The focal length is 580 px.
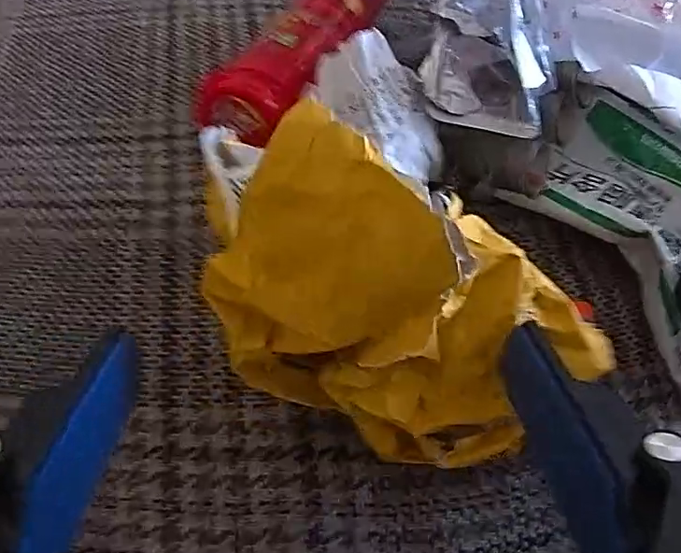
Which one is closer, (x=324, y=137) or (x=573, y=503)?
(x=573, y=503)

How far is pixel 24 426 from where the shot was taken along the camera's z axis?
77 millimetres

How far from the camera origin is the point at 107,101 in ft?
0.622

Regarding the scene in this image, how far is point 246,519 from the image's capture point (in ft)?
0.422

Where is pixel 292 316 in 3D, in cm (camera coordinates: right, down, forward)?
(-0.9, 0.8, 11.1)

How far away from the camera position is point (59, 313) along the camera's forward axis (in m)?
0.149

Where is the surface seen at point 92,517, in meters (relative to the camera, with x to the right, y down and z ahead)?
(-0.059, 0.061, 0.123)

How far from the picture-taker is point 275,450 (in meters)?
0.138

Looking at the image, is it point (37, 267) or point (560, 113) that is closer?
point (37, 267)

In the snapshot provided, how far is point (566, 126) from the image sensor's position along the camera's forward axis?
0.583 ft

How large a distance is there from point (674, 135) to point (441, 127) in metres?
0.080

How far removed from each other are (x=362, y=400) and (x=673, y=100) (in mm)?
140

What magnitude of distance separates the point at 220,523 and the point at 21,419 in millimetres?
65

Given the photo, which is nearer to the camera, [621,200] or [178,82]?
[621,200]

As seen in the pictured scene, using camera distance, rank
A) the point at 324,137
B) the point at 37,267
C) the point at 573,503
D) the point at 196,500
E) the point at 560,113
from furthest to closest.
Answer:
the point at 560,113
the point at 37,267
the point at 196,500
the point at 324,137
the point at 573,503

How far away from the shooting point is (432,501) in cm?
13.5

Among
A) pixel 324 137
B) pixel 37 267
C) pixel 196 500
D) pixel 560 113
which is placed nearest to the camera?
pixel 324 137

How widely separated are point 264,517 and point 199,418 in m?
0.030

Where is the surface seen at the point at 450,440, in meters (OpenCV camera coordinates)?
(0.024, 0.036, 0.121)

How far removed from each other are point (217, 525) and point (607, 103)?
0.172m

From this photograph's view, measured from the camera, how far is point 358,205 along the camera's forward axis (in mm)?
103

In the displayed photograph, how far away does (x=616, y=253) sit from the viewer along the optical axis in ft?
0.579

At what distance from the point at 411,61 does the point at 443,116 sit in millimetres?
65
